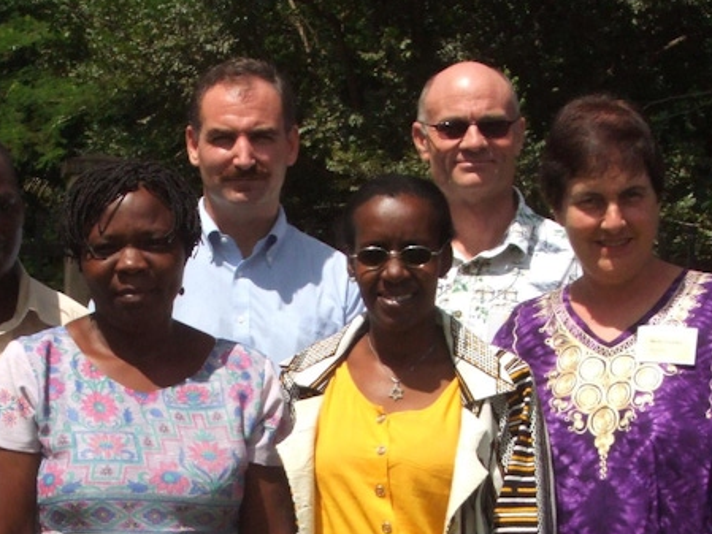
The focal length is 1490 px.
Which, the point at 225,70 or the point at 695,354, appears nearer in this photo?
the point at 695,354

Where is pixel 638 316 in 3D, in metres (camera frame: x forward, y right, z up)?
(3.27, 0.61, -0.11)

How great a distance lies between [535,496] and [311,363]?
0.55 metres

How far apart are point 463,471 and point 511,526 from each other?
0.56 feet

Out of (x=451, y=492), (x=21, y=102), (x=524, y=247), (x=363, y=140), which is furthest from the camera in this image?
(x=21, y=102)

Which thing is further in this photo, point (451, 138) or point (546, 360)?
point (451, 138)

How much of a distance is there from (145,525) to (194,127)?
1.41 m

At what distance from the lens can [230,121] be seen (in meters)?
3.85

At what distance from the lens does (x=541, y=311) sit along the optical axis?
3.40 m

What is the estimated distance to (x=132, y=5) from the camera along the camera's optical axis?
49.2 feet

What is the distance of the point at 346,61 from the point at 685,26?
329 cm

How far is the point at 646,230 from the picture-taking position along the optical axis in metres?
3.26

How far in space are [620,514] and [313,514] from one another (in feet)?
2.11

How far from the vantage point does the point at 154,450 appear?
2.91 m

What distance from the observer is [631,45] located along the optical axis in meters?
14.9

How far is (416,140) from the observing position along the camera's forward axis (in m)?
4.18

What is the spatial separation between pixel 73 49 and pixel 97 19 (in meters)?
1.56

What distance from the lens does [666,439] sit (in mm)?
3101

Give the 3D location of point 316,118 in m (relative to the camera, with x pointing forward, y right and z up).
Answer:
(13.71, -0.37, 1.35)

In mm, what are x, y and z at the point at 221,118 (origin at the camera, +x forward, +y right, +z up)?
(3864, -348, 382)

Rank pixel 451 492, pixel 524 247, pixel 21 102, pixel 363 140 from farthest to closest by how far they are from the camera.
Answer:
pixel 21 102 → pixel 363 140 → pixel 524 247 → pixel 451 492

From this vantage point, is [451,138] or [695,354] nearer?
[695,354]

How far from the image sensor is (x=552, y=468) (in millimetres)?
3153
